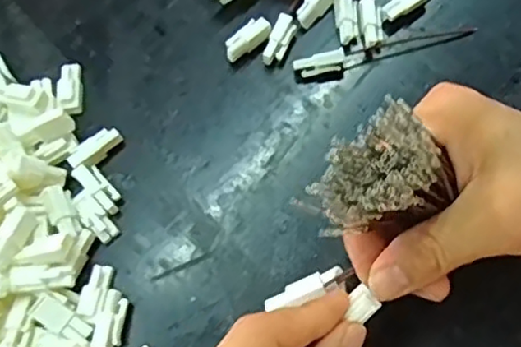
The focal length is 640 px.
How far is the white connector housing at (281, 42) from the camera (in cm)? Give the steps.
Edges: (290, 15), (266, 66)
True size ≈ 2.8 cm
Size in the image = √((290 − 266)² + (66 − 15)²) = 56 px
Depth = focal length × true size / size in the image = 640 × 2.8 / 56 = 32.0 cm
